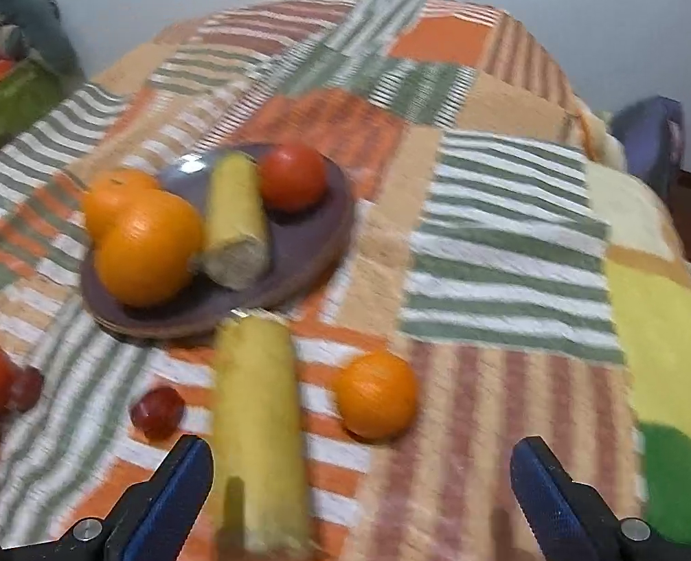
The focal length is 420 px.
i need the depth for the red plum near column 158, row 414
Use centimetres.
17.3 cm
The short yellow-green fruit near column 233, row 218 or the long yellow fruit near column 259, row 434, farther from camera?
The short yellow-green fruit
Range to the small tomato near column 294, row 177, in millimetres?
258 mm
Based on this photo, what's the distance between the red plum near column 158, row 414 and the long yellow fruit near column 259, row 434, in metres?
0.060 m
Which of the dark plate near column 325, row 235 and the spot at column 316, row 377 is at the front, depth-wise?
The spot at column 316, row 377
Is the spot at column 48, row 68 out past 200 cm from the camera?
No
